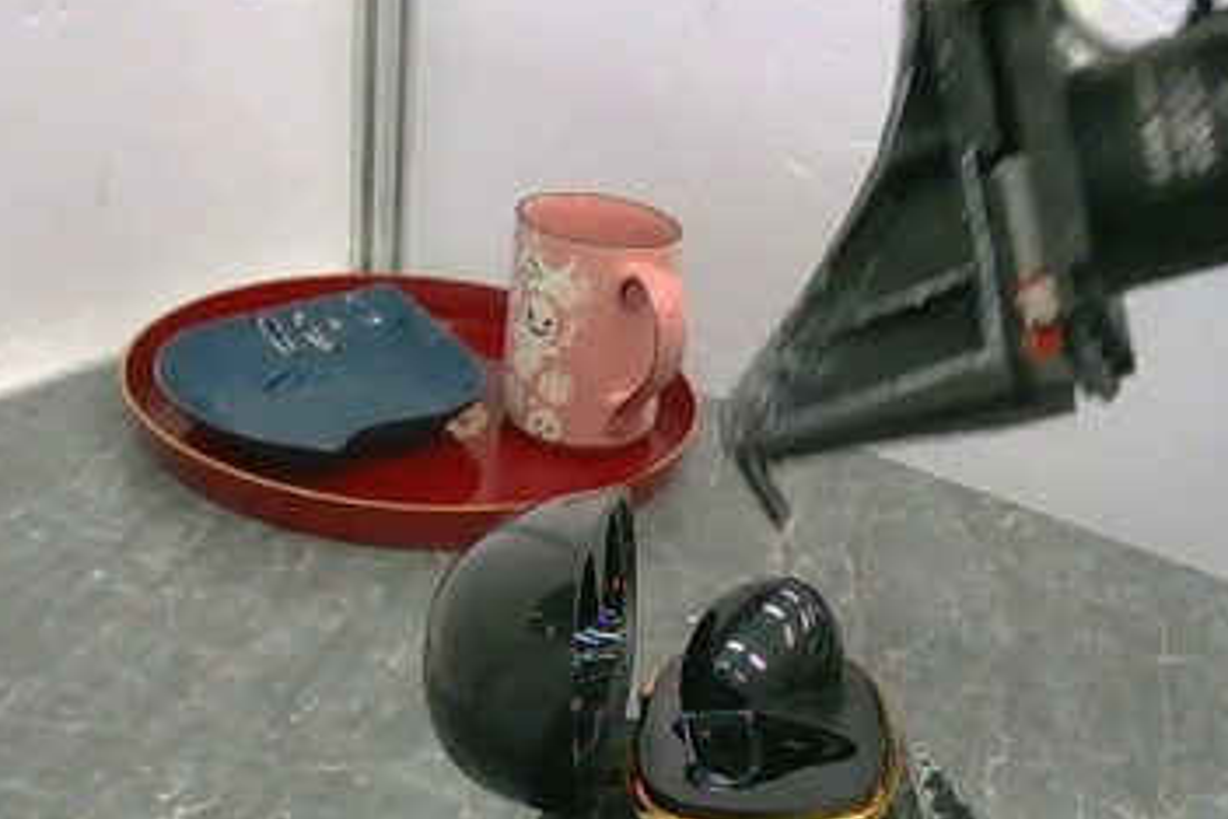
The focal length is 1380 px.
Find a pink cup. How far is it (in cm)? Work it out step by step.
Pixel: (600, 320)
Endpoints: (587, 447), (605, 196)
Span in the image = √((605 - 587)² + (447 - 196)²) = 252 px
Physical span ≈ 14.0 cm
Distance = focal length · physical span / span in the image = 1380 · 14.0 / 252 = 76.7 cm
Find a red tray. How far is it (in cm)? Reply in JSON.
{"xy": [435, 495], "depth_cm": 68.0}
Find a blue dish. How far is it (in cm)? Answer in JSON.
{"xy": [334, 379], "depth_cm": 72.3}
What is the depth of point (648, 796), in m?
0.114
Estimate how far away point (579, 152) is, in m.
0.875
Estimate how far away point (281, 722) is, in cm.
52.2
